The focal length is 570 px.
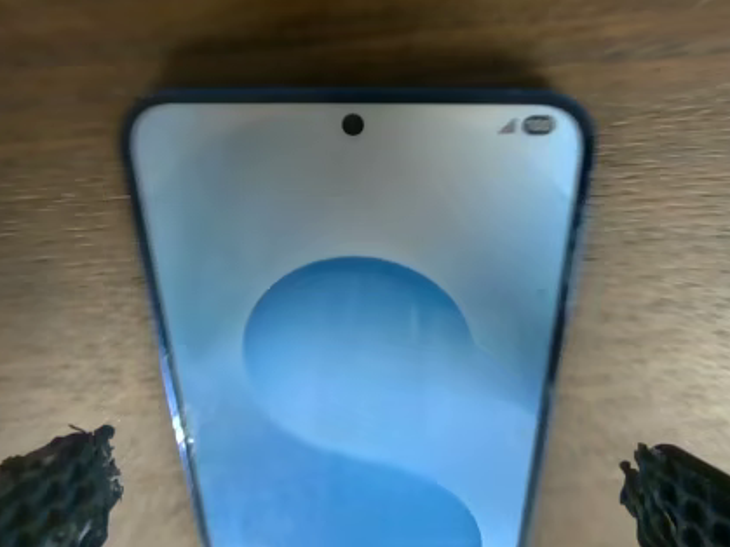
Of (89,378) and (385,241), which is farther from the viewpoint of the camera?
(89,378)

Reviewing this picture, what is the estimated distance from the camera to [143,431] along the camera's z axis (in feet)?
0.426

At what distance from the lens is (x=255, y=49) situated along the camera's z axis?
3.65 inches

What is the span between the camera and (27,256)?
4.39 inches

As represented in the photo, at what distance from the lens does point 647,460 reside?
3.53 inches

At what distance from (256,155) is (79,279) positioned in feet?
0.165

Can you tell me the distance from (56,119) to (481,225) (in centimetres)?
7.6

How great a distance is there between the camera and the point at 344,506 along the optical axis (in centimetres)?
12.1

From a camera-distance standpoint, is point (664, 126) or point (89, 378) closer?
point (664, 126)

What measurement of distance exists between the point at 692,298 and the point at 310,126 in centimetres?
8.1

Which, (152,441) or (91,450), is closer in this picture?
(91,450)

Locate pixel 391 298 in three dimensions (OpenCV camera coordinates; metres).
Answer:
(0.005, 0.004, 0.099)

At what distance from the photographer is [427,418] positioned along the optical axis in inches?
4.31

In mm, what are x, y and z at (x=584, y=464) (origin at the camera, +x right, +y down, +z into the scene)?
(51, 44, 129)

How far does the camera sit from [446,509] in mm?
119

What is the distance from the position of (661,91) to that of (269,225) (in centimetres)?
6.9

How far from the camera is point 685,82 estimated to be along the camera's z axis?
0.091 m

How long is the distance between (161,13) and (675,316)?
0.109 m

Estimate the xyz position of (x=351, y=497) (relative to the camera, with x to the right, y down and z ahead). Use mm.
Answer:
(-3, 47, 119)

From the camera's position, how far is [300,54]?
3.65 inches

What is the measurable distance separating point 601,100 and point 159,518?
0.137 meters
